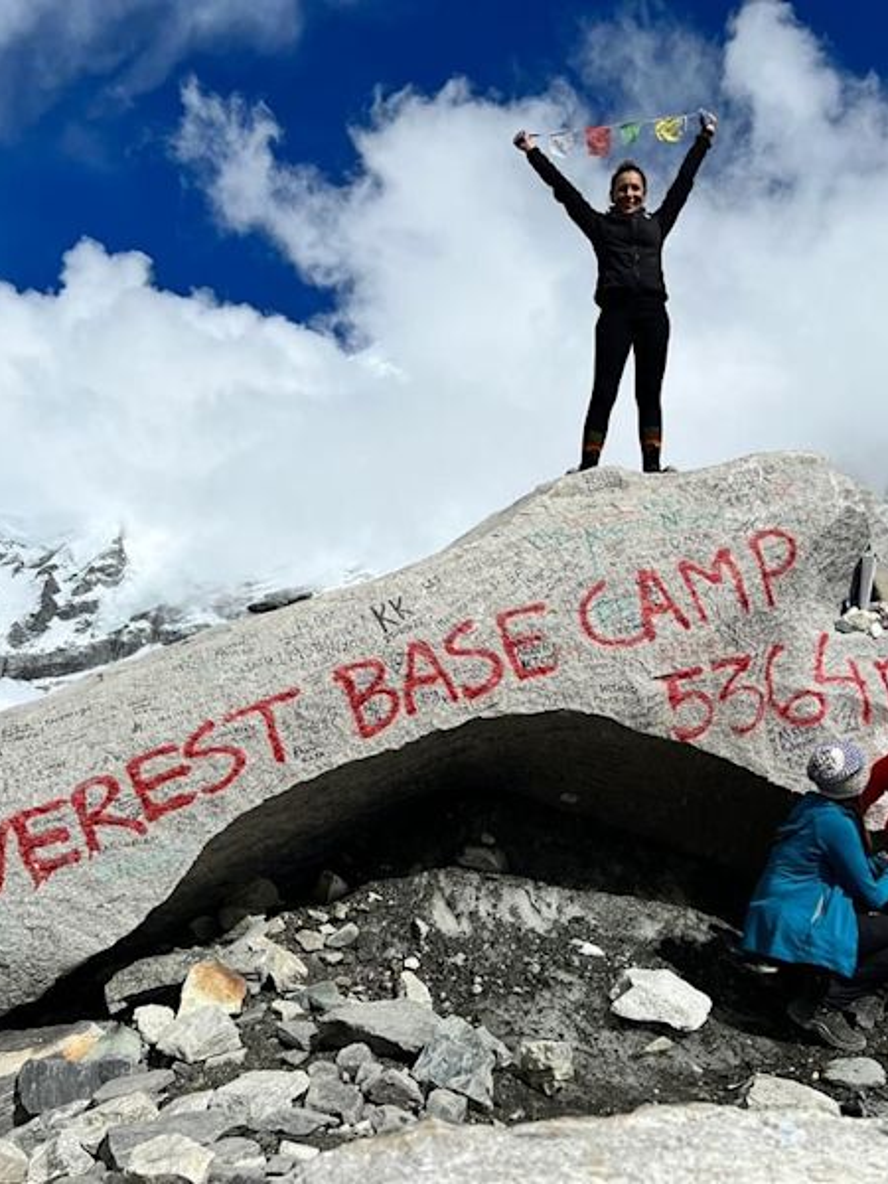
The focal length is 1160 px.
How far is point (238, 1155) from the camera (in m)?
4.80
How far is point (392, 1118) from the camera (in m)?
5.12
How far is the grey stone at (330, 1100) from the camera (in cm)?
527.7
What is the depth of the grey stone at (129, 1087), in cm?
573.4
